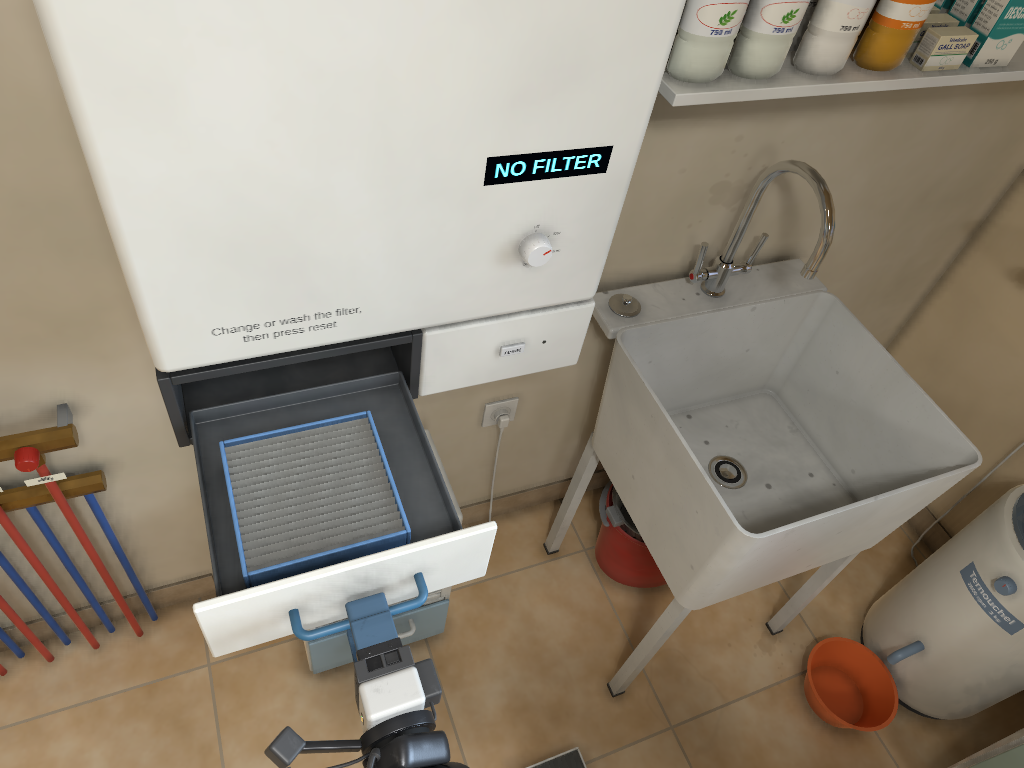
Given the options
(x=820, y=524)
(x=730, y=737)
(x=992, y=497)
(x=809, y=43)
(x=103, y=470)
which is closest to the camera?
(x=809, y=43)

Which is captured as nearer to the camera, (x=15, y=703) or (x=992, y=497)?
(x=15, y=703)

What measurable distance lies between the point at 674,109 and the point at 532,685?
1.37 metres

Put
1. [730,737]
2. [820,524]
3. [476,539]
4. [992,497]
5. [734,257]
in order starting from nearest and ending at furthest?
[476,539] < [820,524] < [734,257] < [730,737] < [992,497]

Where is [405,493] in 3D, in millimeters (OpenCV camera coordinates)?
(-130, 134, 897)

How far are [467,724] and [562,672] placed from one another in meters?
0.27

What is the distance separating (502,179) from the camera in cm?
79.0

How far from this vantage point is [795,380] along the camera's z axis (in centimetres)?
176.9

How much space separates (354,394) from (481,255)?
270 millimetres

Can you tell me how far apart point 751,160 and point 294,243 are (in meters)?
1.00

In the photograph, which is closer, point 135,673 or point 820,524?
point 820,524

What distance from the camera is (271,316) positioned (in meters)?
0.81

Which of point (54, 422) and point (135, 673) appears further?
point (135, 673)

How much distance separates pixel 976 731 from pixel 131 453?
84.45 inches

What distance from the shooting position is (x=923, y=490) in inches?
52.92

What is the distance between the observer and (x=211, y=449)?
898 millimetres

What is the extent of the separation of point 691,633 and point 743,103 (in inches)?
53.30

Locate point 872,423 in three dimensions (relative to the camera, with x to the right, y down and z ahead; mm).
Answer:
(777, 85, 1584)

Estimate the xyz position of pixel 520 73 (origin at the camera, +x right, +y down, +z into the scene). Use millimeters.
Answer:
(8, -297, 703)

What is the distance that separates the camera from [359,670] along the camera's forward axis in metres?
0.66

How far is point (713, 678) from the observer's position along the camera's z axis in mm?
1908

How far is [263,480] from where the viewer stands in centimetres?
84.7

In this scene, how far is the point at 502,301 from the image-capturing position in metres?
0.94
